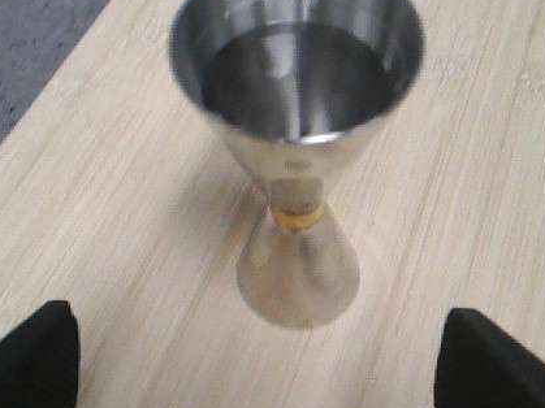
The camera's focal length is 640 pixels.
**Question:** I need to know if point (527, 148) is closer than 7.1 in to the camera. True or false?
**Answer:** False

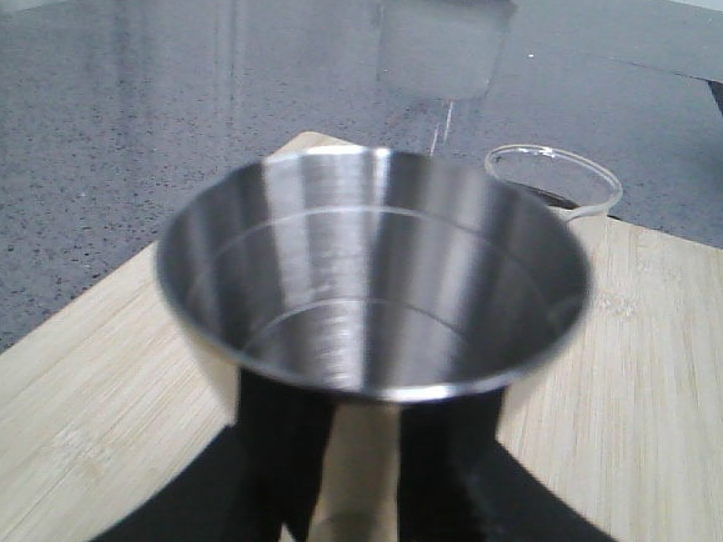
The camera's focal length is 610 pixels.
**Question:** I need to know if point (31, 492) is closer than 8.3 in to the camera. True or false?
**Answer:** True

